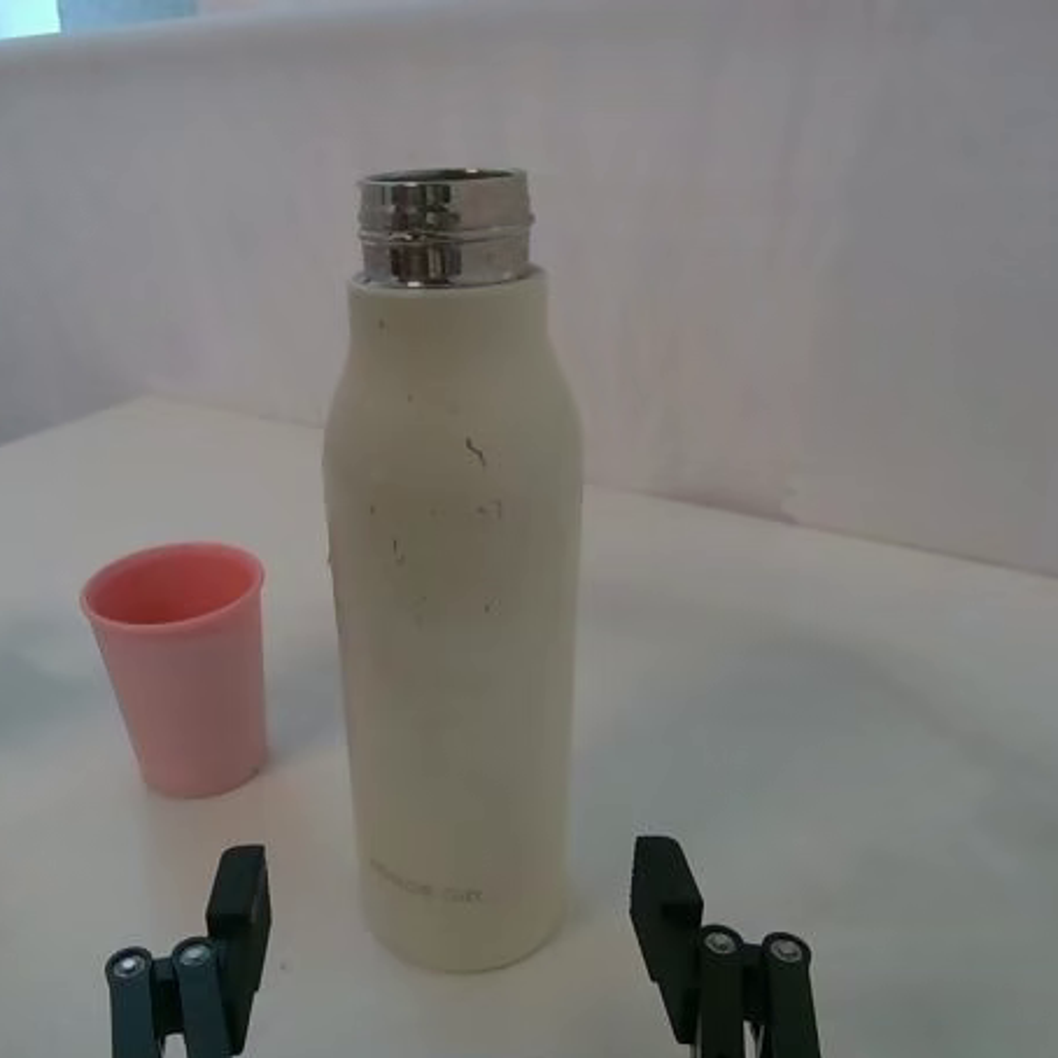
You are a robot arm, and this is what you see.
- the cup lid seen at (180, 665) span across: 56 mm
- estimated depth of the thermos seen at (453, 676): 232 mm
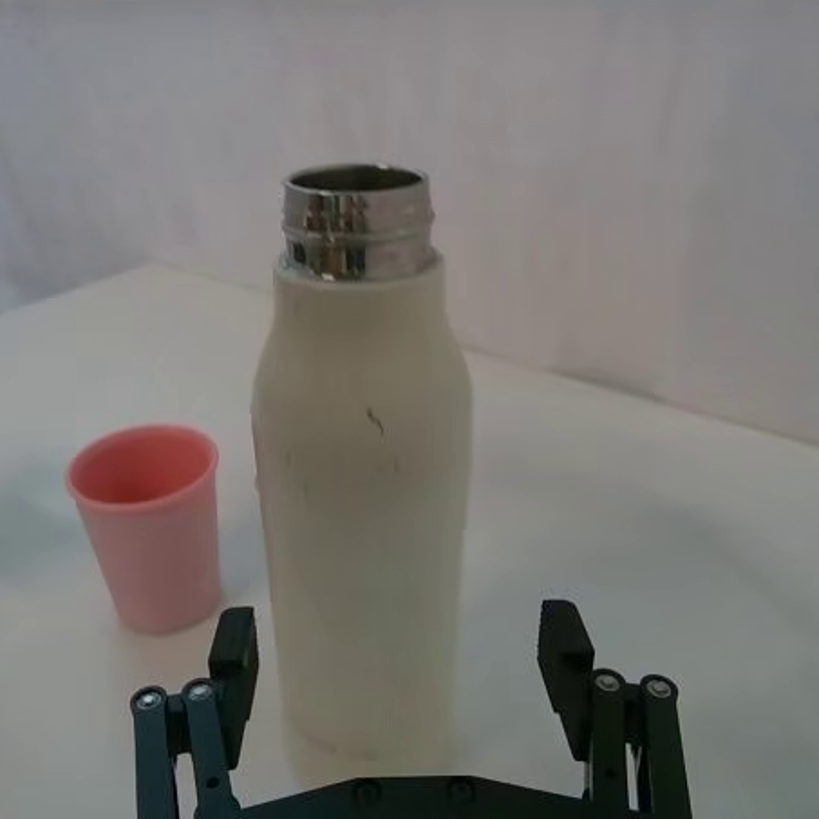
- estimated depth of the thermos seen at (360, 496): 200 mm
